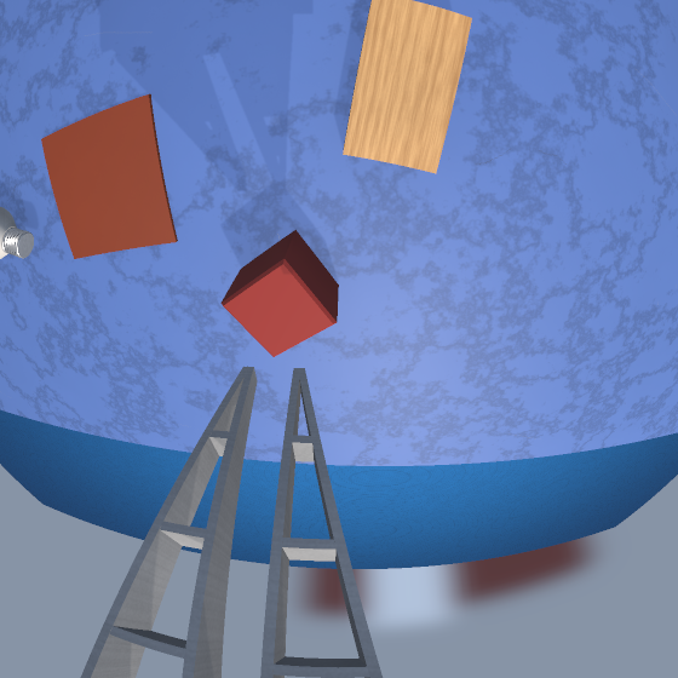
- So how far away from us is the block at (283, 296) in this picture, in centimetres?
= 13.9
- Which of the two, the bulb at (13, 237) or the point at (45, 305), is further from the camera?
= point at (45, 305)
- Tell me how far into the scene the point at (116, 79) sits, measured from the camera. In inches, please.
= 4.1
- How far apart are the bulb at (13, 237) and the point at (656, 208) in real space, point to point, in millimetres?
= 389
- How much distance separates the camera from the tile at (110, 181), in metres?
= 0.136
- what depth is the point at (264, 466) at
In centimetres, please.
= 191.1
